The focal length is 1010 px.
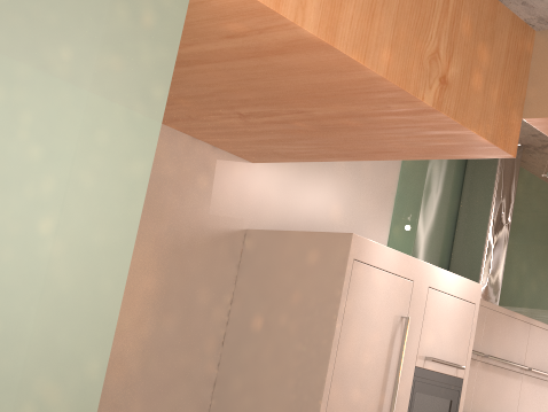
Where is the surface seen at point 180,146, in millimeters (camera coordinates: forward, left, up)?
(4963, 449, 288)

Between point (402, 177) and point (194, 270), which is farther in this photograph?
point (402, 177)

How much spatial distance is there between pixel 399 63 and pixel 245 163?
1779mm

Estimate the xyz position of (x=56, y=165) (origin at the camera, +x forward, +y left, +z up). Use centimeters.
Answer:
(261, 55, 10)

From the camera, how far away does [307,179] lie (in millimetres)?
5624

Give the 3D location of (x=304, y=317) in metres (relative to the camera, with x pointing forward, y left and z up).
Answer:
(4.85, -0.15, -0.53)

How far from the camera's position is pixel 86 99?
2673mm

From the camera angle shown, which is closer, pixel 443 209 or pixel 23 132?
pixel 23 132

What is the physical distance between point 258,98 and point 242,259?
1.33 meters

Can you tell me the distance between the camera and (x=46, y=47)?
8.49 ft

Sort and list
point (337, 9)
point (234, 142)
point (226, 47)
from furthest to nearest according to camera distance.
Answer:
point (234, 142), point (226, 47), point (337, 9)

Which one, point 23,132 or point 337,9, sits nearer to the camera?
point 23,132

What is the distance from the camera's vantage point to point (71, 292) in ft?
8.68

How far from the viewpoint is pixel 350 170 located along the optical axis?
5.88 metres

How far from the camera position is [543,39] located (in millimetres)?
4281

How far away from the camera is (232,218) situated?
5214mm

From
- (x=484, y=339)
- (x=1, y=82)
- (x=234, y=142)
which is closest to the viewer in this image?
(x=1, y=82)

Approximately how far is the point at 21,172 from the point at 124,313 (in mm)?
2270

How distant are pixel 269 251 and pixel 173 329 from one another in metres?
0.62

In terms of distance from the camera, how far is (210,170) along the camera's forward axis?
5.10 m

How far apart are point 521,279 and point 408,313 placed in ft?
7.95

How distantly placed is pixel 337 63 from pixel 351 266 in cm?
149

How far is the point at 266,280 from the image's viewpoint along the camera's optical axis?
509cm
